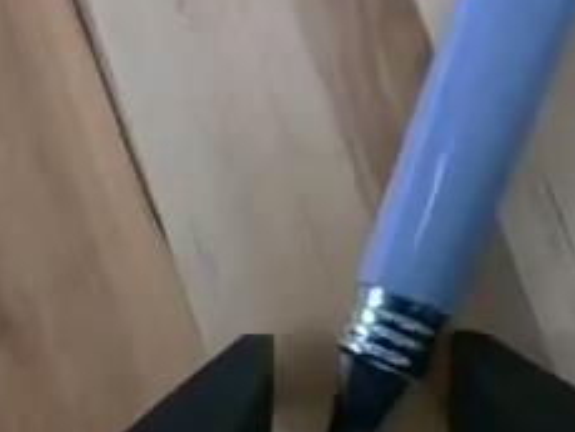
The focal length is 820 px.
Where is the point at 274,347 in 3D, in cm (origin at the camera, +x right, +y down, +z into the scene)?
(-0.2, 1.6, 10.1)

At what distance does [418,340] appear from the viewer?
94mm

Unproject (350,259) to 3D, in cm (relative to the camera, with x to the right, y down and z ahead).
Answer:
(0.8, 0.6, 10.2)

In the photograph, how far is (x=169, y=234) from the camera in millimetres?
104

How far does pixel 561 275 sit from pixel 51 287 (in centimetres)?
6.4

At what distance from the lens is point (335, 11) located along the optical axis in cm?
10.6

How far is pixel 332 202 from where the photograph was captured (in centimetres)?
10.3

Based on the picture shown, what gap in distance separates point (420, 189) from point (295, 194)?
0.055 feet

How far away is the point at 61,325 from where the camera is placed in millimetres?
103

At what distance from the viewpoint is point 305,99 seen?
105 mm

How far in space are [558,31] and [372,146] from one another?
0.086 ft

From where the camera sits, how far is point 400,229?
9.5cm

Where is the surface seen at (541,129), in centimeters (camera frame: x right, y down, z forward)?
(3.2, -1.1, 10.3)

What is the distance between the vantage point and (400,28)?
10.5 cm

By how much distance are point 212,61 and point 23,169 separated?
28 millimetres

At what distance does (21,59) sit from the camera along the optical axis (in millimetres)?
108

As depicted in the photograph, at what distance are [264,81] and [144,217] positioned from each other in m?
0.02

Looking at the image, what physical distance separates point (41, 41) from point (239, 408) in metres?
0.06
